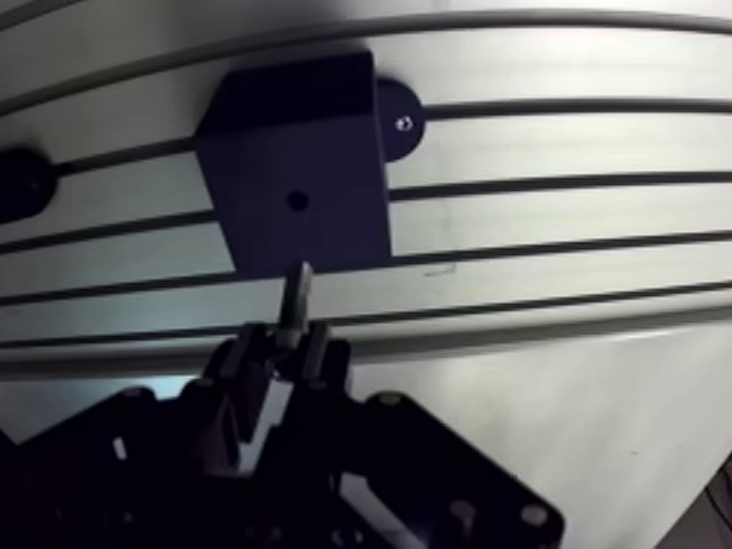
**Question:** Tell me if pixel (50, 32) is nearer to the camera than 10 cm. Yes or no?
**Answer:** No

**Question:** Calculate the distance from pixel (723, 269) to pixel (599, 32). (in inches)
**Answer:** Estimated: 8.5 in.

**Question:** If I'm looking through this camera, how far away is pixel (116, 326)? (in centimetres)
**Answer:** Pixel (116, 326) sits about 39.4 cm away.

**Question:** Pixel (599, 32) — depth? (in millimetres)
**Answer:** Somewhere near 246 mm.

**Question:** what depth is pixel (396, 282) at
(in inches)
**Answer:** Its depth is about 14.3 in.

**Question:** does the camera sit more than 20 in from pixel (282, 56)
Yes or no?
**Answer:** No

